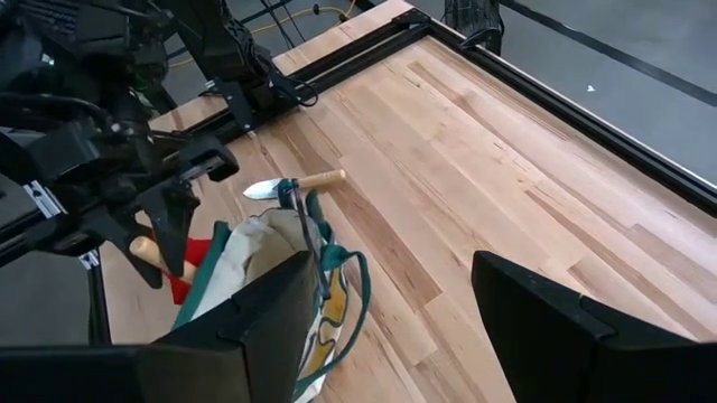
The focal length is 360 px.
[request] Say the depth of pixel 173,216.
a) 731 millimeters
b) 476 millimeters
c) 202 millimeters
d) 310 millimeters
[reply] d
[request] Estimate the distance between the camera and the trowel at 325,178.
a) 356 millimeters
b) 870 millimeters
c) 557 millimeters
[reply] c
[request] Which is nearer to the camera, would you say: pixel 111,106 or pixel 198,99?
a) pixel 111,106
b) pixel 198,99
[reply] a
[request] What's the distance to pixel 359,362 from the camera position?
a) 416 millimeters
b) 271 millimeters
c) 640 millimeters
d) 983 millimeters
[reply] a
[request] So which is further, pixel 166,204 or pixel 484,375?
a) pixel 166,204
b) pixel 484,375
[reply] b
